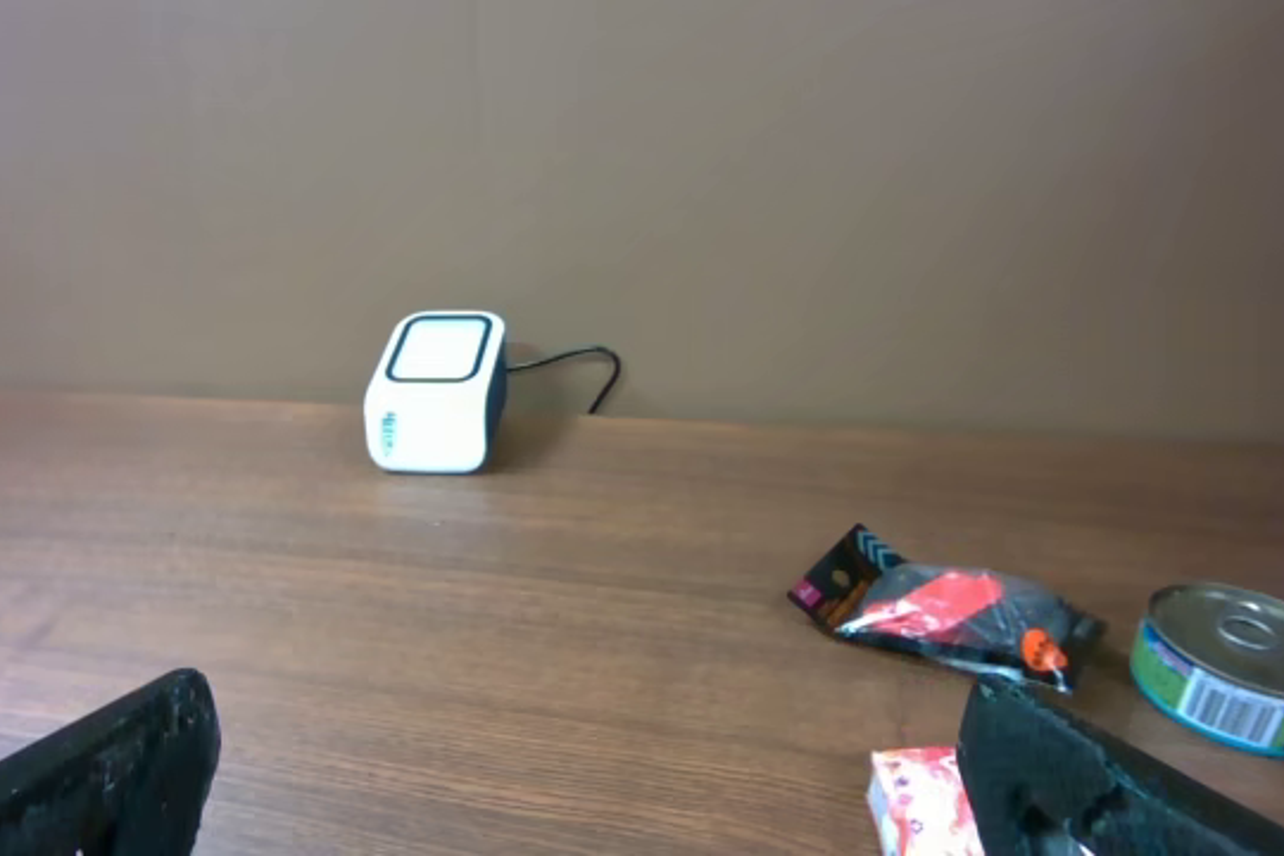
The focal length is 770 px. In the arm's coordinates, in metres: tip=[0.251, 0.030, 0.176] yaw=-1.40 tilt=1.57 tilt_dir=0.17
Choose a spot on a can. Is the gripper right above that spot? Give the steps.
Can: pixel (1244, 666)
Going straight down, the gripper lands: below the picture
Error right in the picture ≈ 0.267 m
Error up in the picture ≈ 0.179 m
Picture right, in the arm's axes = (cos(yaw), sin(yaw)) = (cos(-1.40), sin(-1.40)) = (0.170, -0.985)
Picture up, in the arm's axes = (-sin(yaw), cos(yaw)) = (0.985, 0.170)
Move = error right · picture right + error up · picture up = 0.267 · (0.170, -0.985) + 0.179 · (0.985, 0.170) = (0.222, -0.233) m
Target = tip + move = (0.251, 0.030) + (0.222, -0.233) = (0.473, -0.203) m
Distance to move = √(0.222² + (-0.233)²) = 0.322 m
Lined up (within 0.02 m)? 0.322 ≥ 0.02, so no
